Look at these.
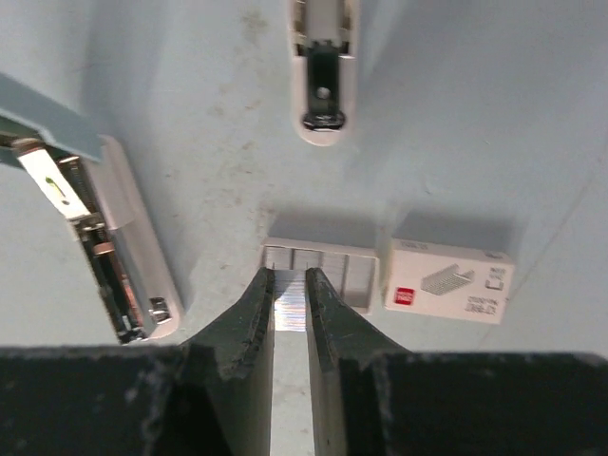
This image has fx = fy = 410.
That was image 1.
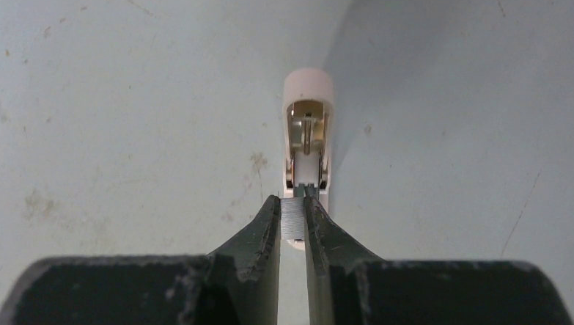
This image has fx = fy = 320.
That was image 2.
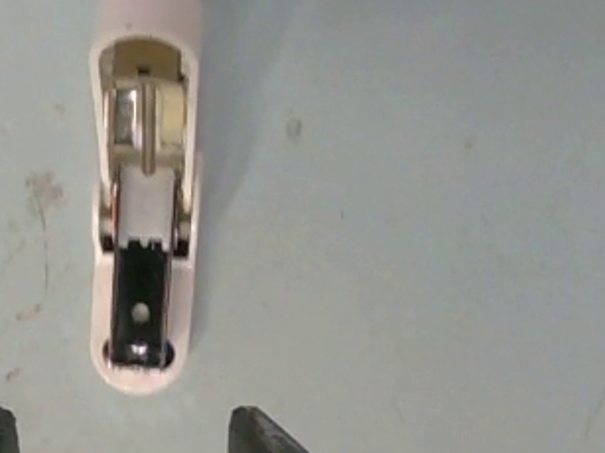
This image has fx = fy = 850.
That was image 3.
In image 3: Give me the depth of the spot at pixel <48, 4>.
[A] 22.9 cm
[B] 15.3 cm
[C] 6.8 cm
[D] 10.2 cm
[A]

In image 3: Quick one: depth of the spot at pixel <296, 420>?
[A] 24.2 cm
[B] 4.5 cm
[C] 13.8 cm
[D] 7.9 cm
[A]

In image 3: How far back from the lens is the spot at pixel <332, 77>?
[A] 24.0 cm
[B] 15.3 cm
[A]

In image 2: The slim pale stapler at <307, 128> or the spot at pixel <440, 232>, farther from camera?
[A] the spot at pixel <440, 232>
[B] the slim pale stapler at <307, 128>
[A]

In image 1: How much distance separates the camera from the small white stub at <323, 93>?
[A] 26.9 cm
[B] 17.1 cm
[B]

